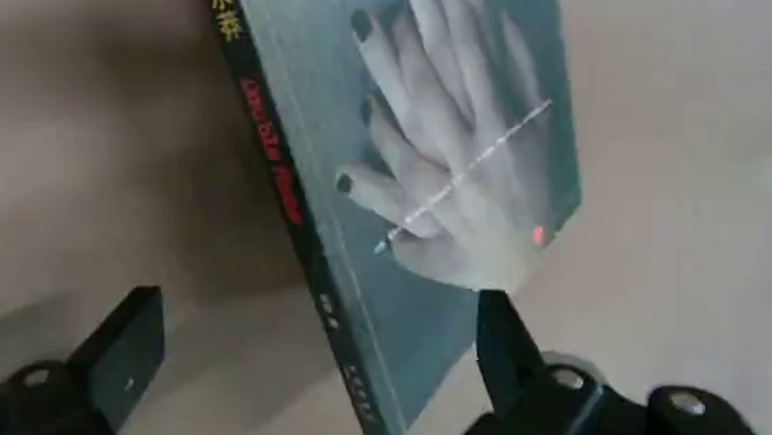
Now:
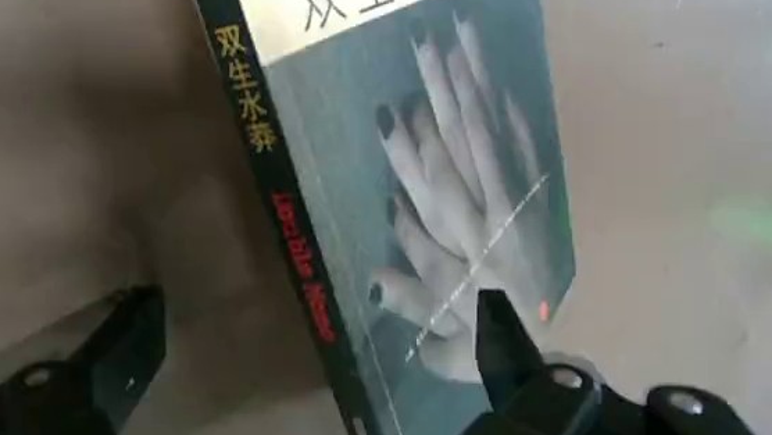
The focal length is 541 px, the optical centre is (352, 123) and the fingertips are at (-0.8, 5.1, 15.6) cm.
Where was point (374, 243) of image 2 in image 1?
[344, 138]
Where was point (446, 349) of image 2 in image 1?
[423, 248]
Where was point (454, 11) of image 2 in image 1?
out of view
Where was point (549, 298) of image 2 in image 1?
[545, 222]
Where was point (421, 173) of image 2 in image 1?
[400, 80]
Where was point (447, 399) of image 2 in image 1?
[425, 297]
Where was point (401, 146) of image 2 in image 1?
[380, 52]
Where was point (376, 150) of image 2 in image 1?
[350, 52]
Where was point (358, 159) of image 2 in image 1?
[331, 59]
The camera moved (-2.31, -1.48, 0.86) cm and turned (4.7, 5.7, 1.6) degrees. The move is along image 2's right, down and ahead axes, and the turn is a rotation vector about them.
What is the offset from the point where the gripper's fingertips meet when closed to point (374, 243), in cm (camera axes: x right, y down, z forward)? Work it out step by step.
Match in image 1: (344, 138)
Lens distortion: small
With the camera's turn undone = (344, 138) rotated by (-4.7, -5.7, -1.6) degrees = (291, 184)
Shift in x = 291 - 374 = -83 px
Pixels from centre = 291 - 352 = -61 px
Depth = (focal length * move right - pixels from centre * move ahead) / shift = (541 * (-2.31) - (-61) * 0.86) / (-83) = (-1249.71 - (-52.46)) / (-83) = -1197.25 / (-83) = 14.4 cm
Right of the camera = (x - centre x) * depth / focal length = (374 - 352) * 14.4 / 541 = 0.6 cm
Down from the camera = (y - centre y) * depth / focal length = (243 - 123) * 14.4 / 541 = 3.2 cm
From the fingertips = (right, down, depth) - fingertips = (0.6, 3.2, 14.4) - (-0.8, 5.1, 15.6) = (1.4, -1.9, -1.2) cm
Between the fingers? no
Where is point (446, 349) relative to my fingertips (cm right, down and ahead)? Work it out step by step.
Match in image 1: (423, 248)
Lens distortion: small
With the camera's turn undone = (423, 248) rotated by (-4.7, -5.7, -1.6) degrees = (374, 293)
Shift in x = 374 - 446 = -72 px
Pixels from centre = 374 - 352 = 22 px
Depth = (focal length * move right - pixels from centre * move ahead) / shift = (541 * (-2.31) - 22 * 0.86) / (-72) = (-1249.71 - 18.92) / (-72) = -1268.63 / (-72) = 17.6 cm
Right of the camera = (x - centre x) * depth / focal length = (446 - 352) * 17.6 / 541 = 3.1 cm
Down from the camera = (y - centre y) * depth / focal length = (349 - 123) * 17.6 / 541 = 7.4 cm
From the fingertips = (right, down, depth) - fingertips = (3.1, 7.4, 17.6) - (-0.8, 5.1, 15.6) = (3.9, 2.3, 2.0) cm
Between the fingers? no
